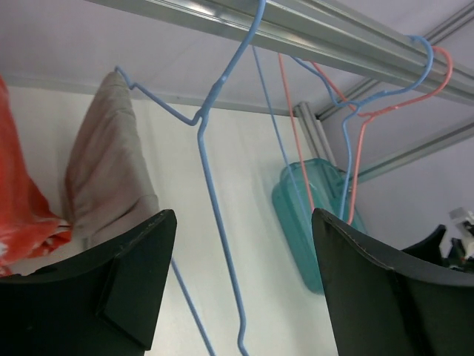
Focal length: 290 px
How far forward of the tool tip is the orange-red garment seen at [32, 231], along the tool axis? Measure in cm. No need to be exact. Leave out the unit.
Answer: 5
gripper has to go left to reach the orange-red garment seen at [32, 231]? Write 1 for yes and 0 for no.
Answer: 1
